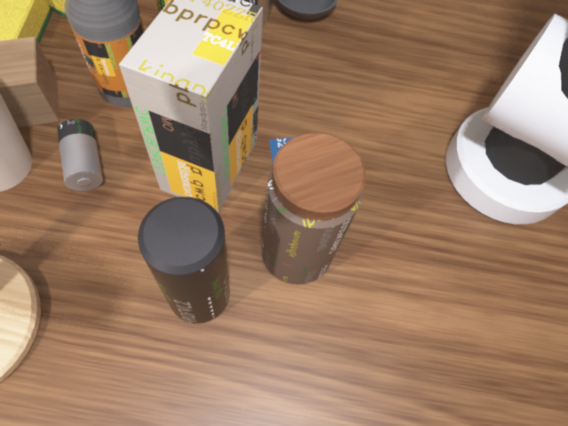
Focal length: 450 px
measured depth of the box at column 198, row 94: 28.6 cm
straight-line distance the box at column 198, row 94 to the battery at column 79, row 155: 18.2 cm
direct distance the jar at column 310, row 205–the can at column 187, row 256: 8.0 cm
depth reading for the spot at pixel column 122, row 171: 44.4 cm
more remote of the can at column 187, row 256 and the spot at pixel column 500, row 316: the spot at pixel column 500, row 316
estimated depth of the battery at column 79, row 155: 41.0 cm
